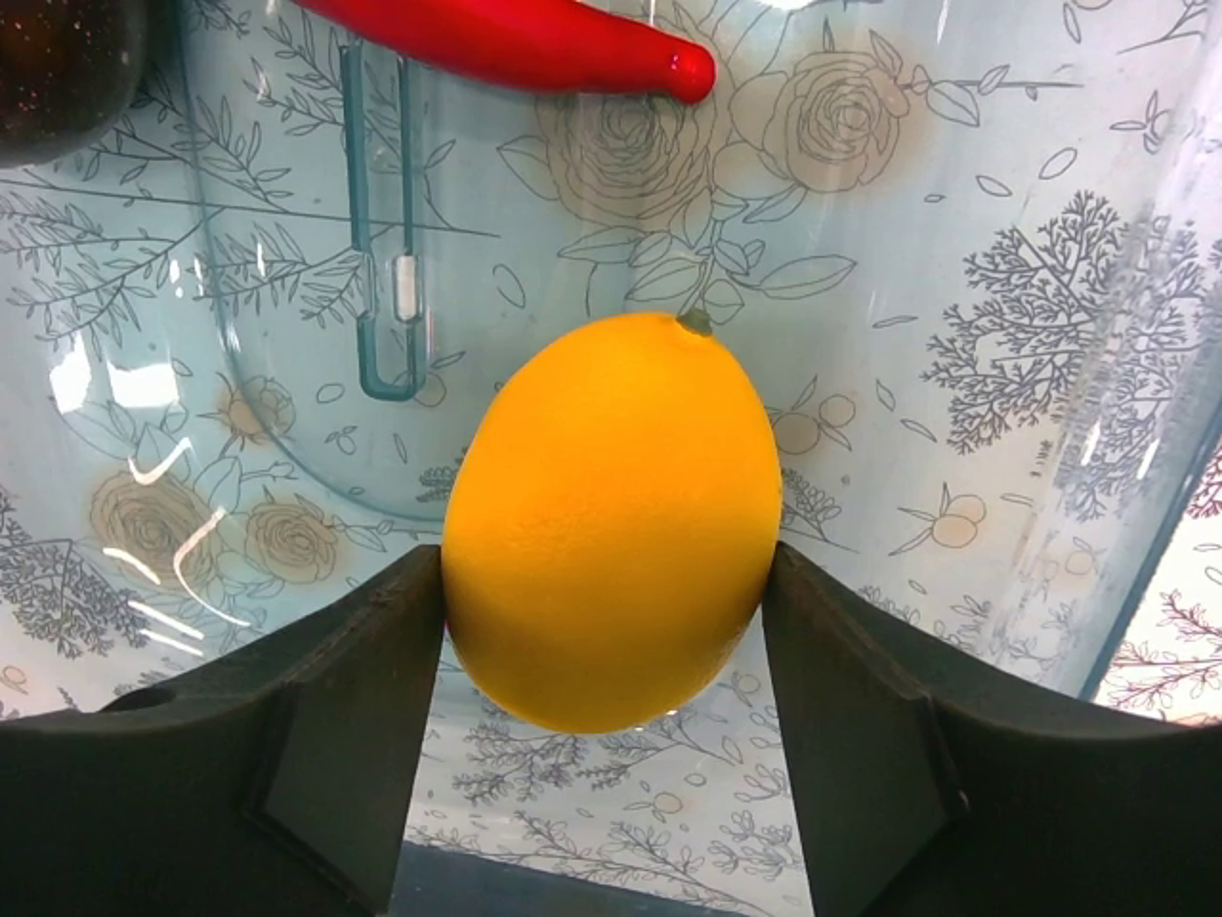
Prompt: Any yellow lemon in view? (yes/no)
Response: Yes

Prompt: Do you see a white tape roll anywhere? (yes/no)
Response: No

